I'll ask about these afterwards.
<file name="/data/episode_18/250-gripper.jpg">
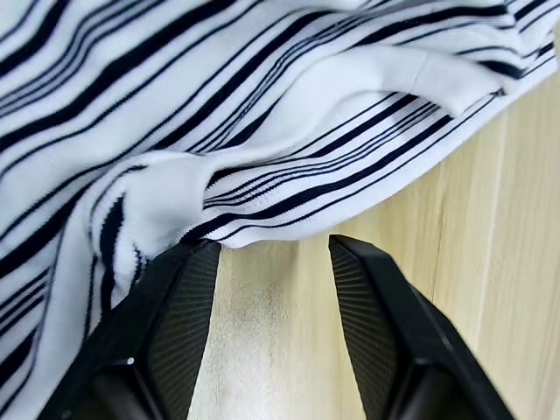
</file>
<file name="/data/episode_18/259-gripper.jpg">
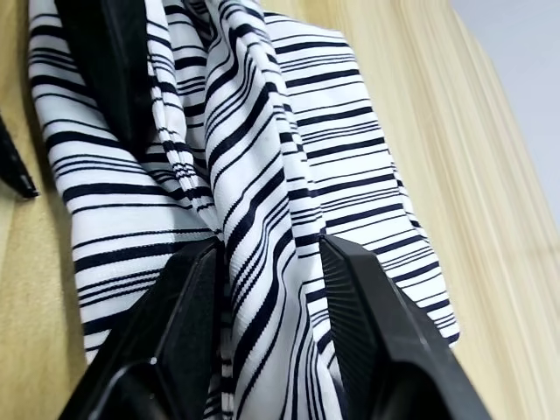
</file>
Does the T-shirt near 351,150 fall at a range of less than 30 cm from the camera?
yes
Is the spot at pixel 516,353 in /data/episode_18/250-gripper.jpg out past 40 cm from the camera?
no
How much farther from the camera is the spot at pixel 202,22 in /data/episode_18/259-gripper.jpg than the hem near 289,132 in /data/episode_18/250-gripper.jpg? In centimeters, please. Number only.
2.9
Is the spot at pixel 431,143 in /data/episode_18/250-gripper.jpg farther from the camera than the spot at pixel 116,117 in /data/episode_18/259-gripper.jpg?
yes
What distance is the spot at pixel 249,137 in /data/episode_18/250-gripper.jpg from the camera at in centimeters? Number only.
9.3
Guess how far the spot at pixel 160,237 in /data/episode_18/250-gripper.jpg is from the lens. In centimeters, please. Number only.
8.5
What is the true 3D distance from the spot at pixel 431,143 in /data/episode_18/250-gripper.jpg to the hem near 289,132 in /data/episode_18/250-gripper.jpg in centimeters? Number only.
7.2
